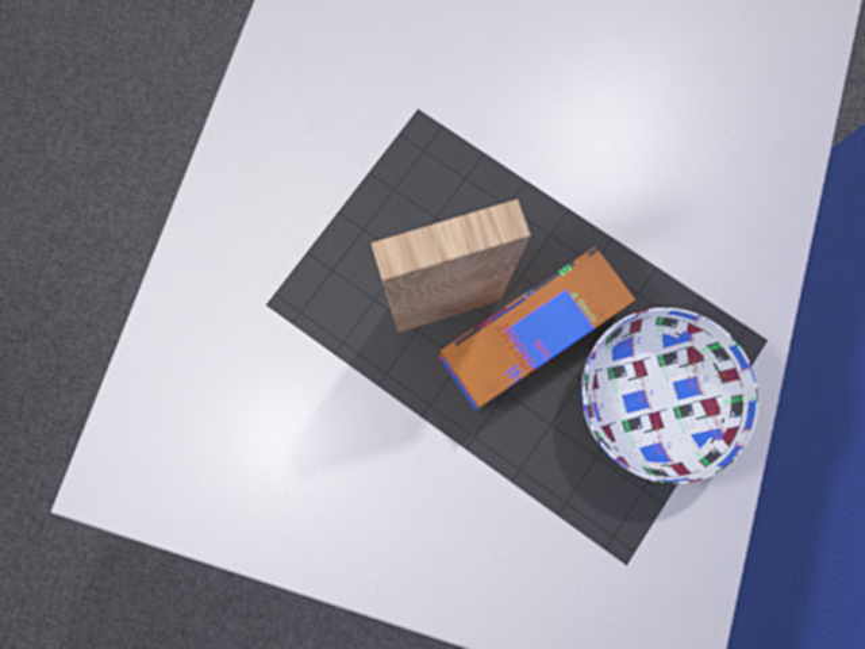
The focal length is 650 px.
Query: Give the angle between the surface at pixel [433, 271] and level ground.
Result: approximately 89 deg
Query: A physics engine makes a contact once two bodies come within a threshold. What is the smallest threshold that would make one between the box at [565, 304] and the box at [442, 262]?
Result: approximately 14 millimetres
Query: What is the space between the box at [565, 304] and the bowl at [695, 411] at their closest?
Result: approximately 8 millimetres
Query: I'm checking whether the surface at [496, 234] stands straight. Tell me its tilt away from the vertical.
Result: approximately 90 deg
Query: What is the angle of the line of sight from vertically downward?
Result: approximately 10 deg
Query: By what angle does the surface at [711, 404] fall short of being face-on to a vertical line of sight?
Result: approximately 41 deg
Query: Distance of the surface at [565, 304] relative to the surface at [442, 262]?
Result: approximately 195 millimetres
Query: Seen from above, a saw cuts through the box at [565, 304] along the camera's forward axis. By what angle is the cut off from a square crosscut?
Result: approximately 34 deg
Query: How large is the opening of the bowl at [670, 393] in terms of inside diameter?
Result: approximately 156 millimetres
